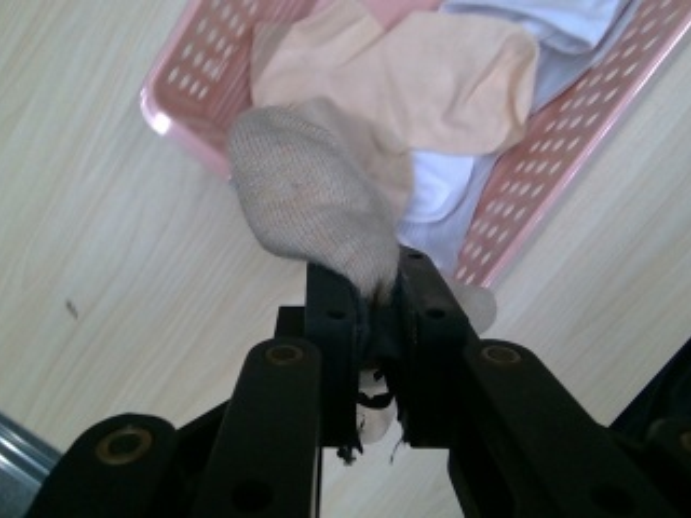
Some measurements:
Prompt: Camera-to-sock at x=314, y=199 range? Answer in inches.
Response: Around 4.2 inches.

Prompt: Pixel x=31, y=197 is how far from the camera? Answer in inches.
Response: Around 13.1 inches.

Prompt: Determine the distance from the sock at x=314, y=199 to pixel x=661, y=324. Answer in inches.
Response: Around 13.3 inches.

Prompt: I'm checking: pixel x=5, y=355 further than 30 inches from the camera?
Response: No.

